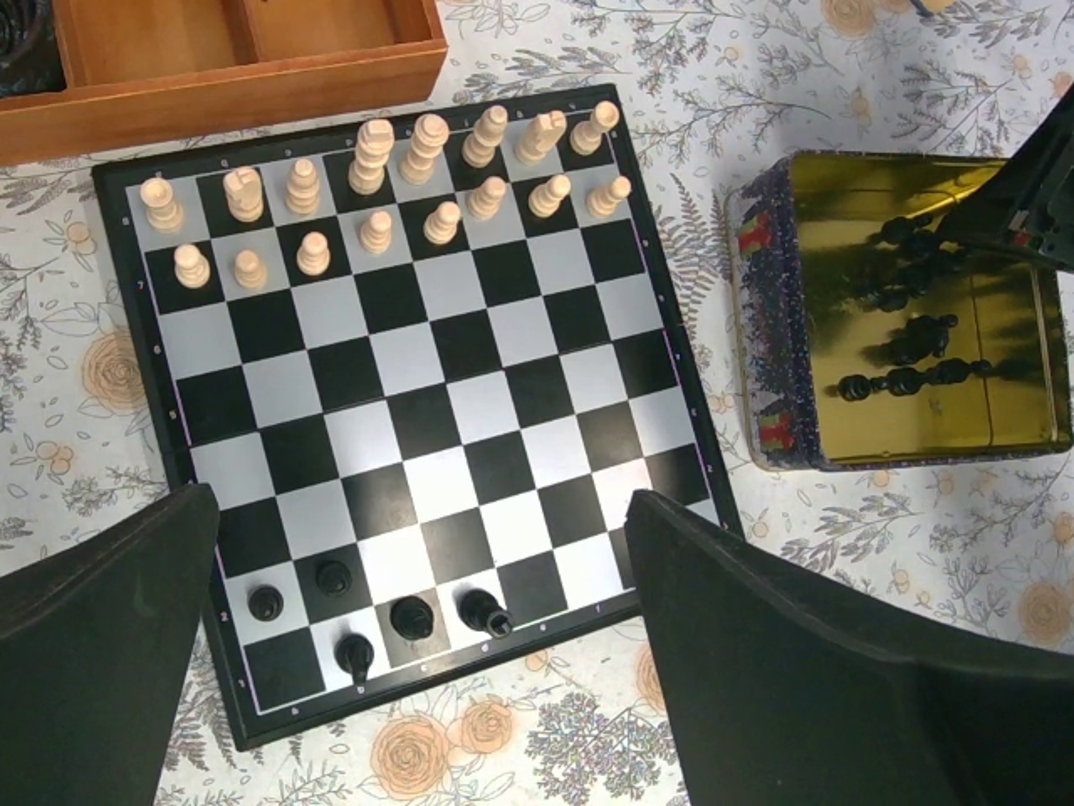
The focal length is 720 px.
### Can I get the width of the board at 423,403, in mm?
approx. 277 millimetres

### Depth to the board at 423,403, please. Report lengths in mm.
approx. 361 millimetres

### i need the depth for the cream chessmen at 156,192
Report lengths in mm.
approx. 315 millimetres

